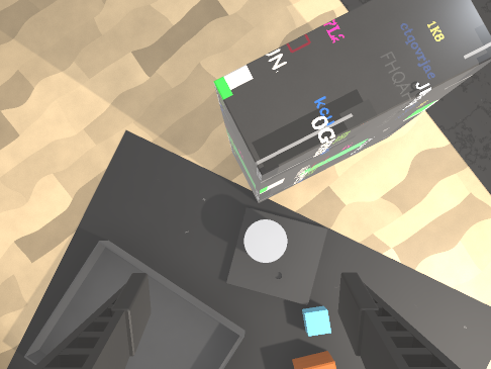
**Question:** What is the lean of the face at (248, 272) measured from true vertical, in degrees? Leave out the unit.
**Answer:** 90

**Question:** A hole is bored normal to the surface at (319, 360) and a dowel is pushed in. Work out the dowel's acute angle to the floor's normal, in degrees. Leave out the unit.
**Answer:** 89

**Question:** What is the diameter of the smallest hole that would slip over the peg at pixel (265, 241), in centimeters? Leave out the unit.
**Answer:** 4

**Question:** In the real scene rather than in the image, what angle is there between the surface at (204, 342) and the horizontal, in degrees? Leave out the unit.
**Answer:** 0

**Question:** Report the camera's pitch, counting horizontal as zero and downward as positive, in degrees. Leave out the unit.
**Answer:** 83

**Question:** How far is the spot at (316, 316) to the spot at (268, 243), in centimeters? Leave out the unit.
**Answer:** 9

